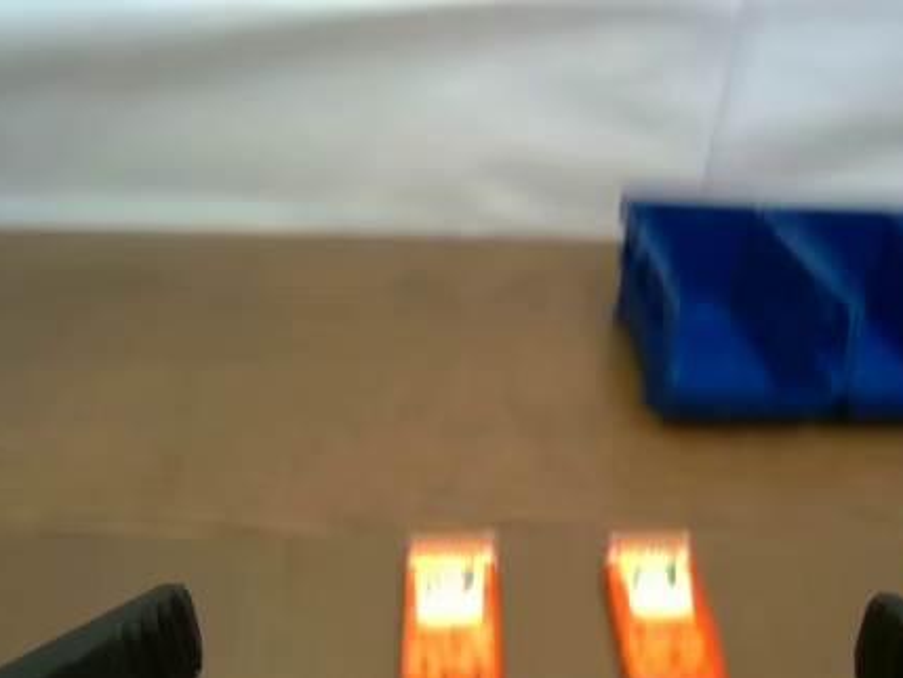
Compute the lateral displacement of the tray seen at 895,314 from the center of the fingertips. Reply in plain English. The lateral move that lines the hand up with the tray seen at 895,314 is 0.231 m to the right.
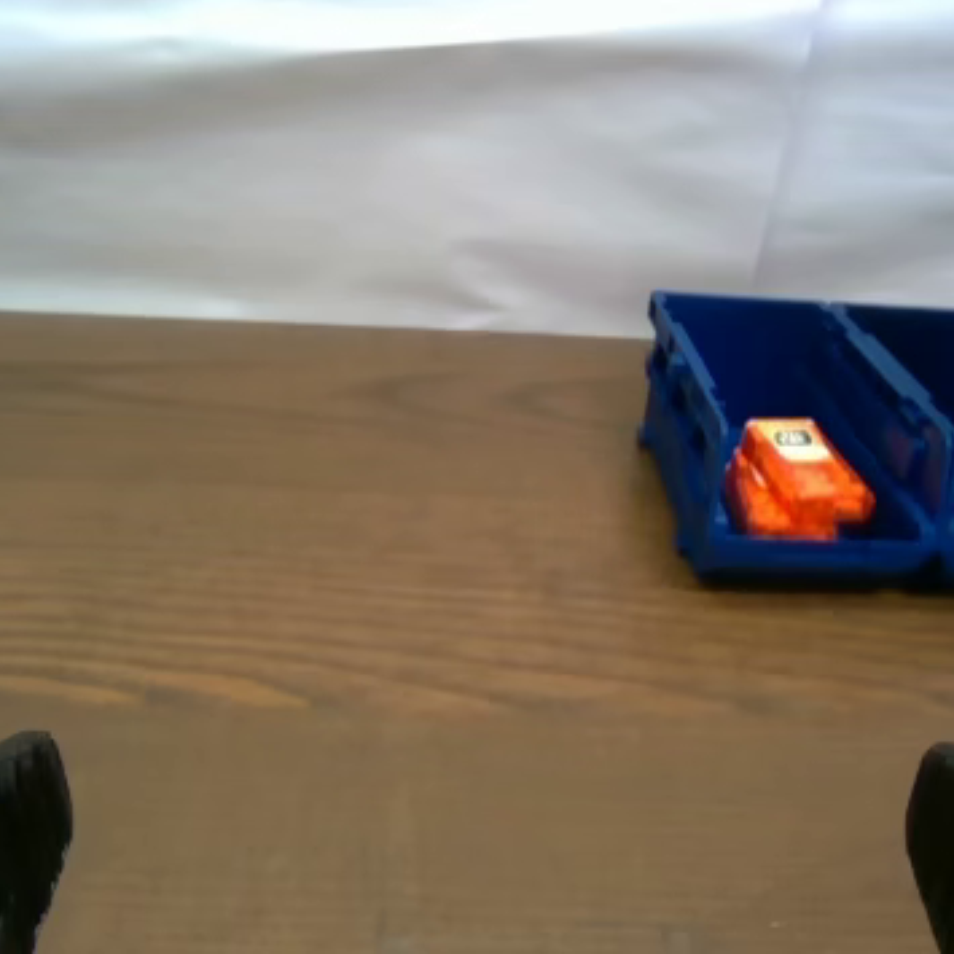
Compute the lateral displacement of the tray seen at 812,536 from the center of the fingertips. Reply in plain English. The lateral move that lines the hand up with the tray seen at 812,536 is 0.133 m to the right.
